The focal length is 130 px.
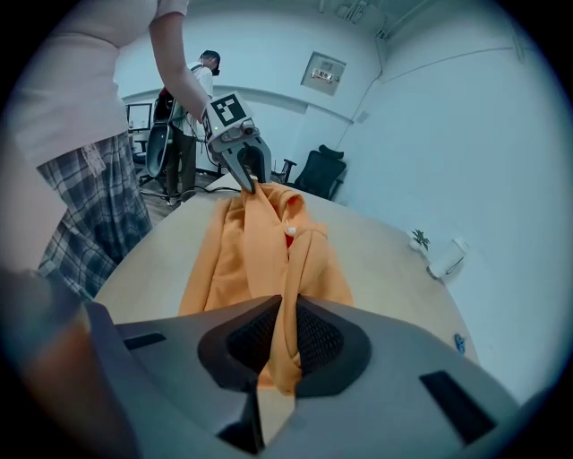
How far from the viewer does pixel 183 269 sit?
17.3cm

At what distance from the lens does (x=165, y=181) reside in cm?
111.9

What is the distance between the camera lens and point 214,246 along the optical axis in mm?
213

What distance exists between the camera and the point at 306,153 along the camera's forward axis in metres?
1.792

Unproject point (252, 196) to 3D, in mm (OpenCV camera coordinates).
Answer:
(-69, -64, 258)

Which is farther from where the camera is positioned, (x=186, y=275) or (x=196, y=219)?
(x=196, y=219)

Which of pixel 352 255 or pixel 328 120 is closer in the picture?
pixel 352 255

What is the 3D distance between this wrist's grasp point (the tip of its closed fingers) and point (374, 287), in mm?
270

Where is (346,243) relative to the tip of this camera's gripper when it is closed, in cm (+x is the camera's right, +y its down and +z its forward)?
(17.6, -1.3, 25.9)

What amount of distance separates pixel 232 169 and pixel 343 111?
2024mm

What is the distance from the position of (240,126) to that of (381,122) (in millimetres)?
1593

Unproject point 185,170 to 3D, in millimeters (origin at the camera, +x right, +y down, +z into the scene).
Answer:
(-951, -549, 1042)

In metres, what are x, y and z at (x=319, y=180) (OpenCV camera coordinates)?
(0.407, -0.620, 1.650)

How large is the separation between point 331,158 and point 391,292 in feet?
5.751

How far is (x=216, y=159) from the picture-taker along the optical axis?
0.808ft

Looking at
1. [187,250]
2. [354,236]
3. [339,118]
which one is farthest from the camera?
[339,118]

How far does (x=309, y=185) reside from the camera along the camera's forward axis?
5.552 feet

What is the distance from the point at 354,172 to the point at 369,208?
0.612 meters

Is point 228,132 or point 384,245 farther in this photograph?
point 384,245

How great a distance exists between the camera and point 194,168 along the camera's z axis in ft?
3.593

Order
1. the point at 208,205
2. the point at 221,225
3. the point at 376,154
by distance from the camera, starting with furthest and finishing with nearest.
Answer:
1. the point at 376,154
2. the point at 208,205
3. the point at 221,225

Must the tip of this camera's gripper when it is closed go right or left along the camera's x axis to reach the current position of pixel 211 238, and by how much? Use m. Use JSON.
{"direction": "left", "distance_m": 0.129}

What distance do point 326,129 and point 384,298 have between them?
2.029 metres

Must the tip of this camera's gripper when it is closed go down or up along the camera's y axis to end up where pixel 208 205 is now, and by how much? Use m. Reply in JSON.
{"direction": "up", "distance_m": 0.111}

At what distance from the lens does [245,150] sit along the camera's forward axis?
0.814 ft

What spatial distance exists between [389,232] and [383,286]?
0.395 meters

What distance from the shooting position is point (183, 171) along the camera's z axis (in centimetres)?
104.8
